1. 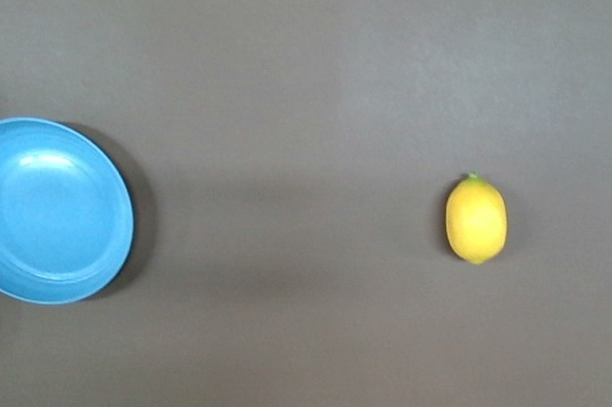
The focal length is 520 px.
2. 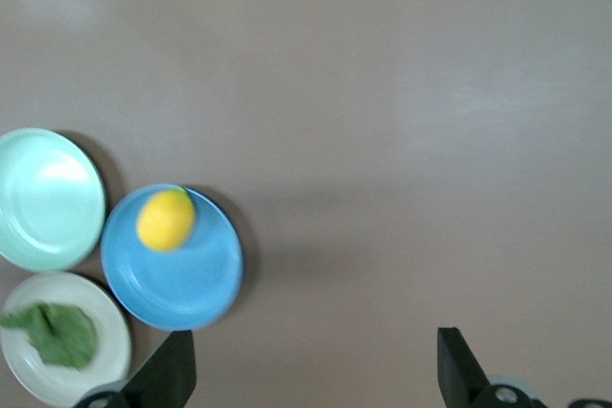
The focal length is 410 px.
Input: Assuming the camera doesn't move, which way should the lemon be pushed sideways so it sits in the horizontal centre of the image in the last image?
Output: right
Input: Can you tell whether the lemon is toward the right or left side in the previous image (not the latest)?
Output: right
